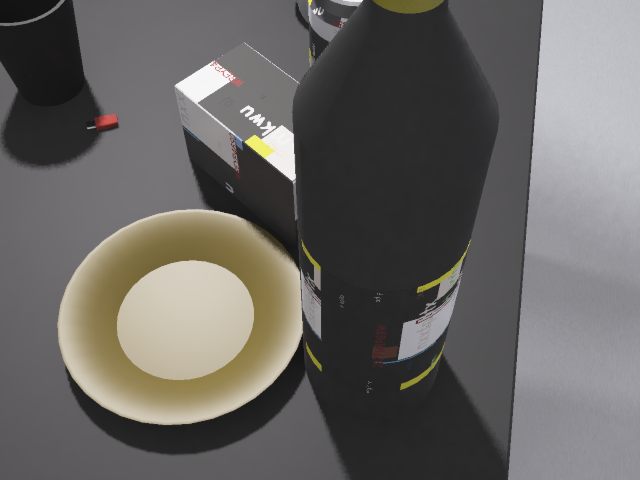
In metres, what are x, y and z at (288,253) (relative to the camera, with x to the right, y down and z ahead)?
(-0.022, 0.009, 0.567)

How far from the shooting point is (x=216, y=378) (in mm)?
523

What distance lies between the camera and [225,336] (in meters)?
0.544

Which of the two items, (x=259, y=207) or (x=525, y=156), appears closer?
(x=259, y=207)

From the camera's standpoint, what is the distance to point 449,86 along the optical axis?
0.311 m

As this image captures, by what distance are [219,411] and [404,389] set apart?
0.373 feet

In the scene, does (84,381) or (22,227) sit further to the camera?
(22,227)

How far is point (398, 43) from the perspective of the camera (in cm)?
29.8

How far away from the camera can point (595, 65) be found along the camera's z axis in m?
1.954

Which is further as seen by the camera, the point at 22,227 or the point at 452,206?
the point at 22,227

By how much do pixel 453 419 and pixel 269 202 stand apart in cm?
19.2

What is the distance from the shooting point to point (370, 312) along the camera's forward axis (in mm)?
405

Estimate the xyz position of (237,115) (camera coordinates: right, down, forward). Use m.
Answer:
(-0.056, -0.085, 0.559)

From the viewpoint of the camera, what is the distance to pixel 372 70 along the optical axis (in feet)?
1.002

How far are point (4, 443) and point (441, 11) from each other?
1.252ft

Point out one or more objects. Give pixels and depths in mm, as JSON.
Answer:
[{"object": "plug", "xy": [103, 122], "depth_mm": 655}, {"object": "box", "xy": [245, 133], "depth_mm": 550}]

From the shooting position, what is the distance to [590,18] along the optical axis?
2.051m

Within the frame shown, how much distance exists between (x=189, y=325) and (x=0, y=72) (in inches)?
12.16
